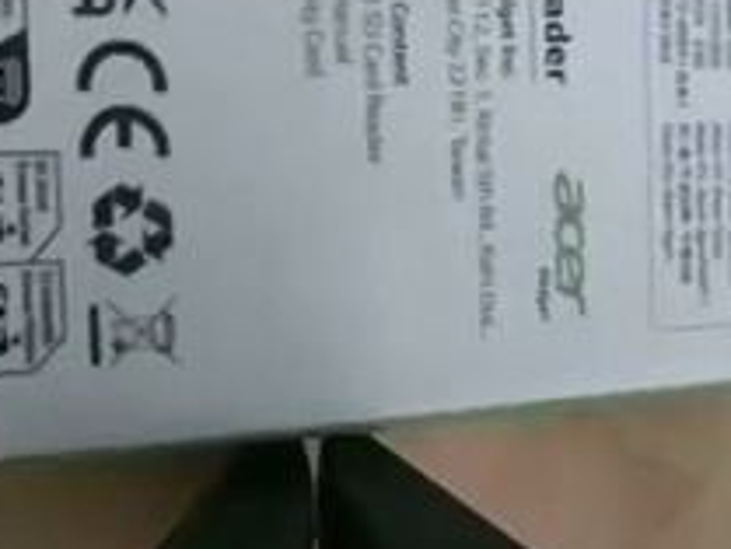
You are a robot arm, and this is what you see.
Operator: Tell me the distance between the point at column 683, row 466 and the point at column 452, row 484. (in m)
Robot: Approximately 0.027m.
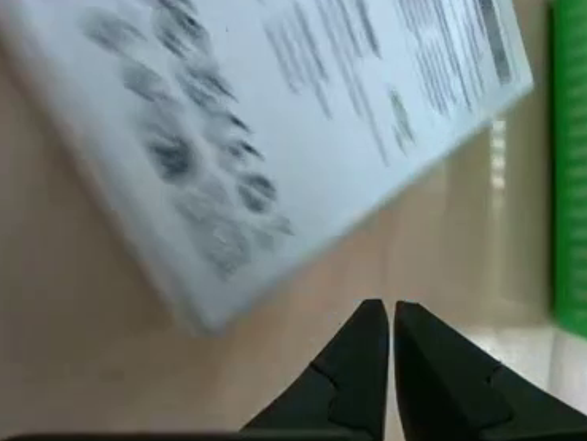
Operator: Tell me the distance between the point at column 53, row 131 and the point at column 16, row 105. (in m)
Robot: Approximately 0.006m.
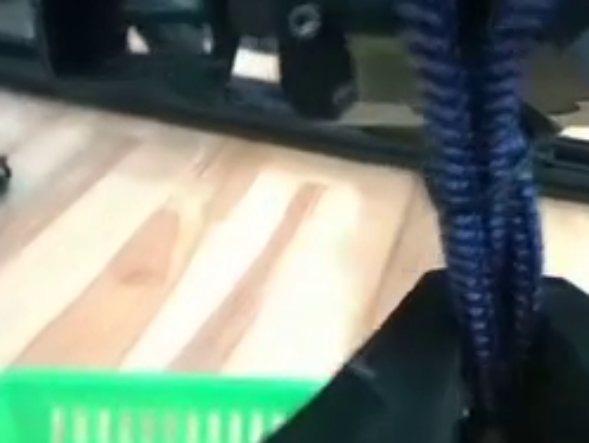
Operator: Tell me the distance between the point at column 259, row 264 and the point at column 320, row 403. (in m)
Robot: Approximately 0.358m.
